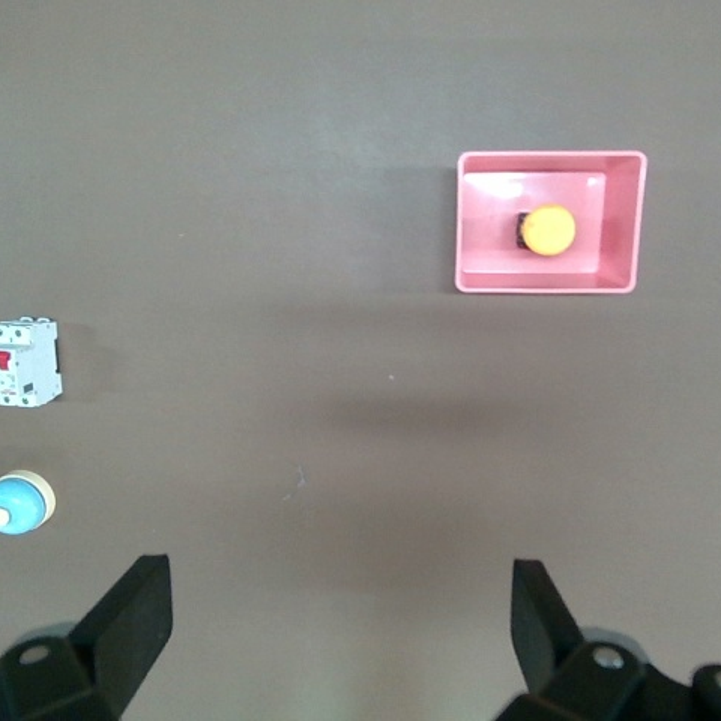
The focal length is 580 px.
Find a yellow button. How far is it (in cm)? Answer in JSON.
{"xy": [547, 226], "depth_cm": 45.0}
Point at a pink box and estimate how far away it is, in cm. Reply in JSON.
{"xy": [600, 184], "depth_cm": 51.5}
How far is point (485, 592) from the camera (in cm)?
61.7
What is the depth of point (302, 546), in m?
0.614
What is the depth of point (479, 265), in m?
0.537
